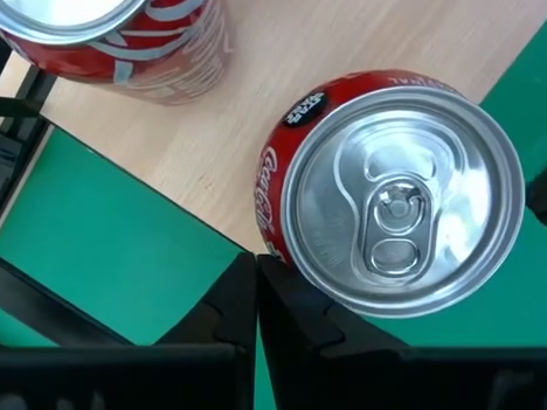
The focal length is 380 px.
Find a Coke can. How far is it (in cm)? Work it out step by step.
Position in the image: (392, 189)
Edge pixels: (286, 113), (495, 269)
Size in pixels = √((495 - 286)² + (269 - 113)²) = 261 px
Real size ≈ 6.2 cm
Depth = focal length · real size / size in pixels = 380 · 6.2 / 261 = 9.0 cm
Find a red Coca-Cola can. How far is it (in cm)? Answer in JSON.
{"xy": [137, 42], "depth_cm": 8.8}
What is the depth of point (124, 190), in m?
0.254
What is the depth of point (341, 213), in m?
0.089
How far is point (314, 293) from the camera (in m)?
0.078
